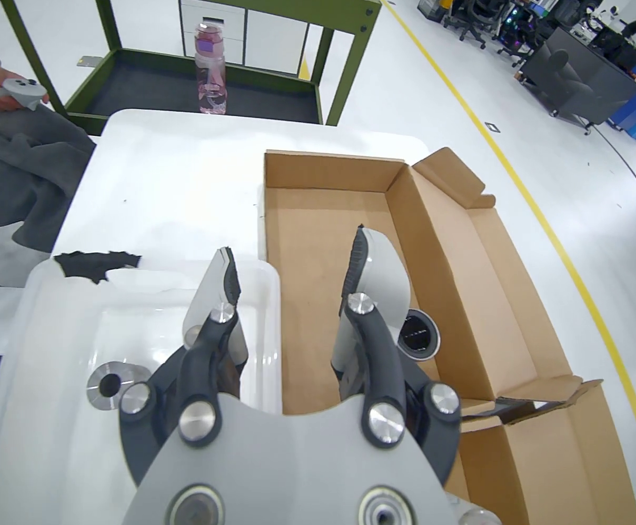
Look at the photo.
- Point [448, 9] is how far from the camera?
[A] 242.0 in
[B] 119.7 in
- B
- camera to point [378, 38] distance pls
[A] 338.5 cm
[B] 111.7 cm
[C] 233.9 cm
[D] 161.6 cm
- C
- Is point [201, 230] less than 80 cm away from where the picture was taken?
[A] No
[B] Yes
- B
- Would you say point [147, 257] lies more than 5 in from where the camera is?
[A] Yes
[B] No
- A
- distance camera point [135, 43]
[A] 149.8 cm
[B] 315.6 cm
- A
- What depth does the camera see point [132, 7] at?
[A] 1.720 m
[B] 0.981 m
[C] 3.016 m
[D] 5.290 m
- A
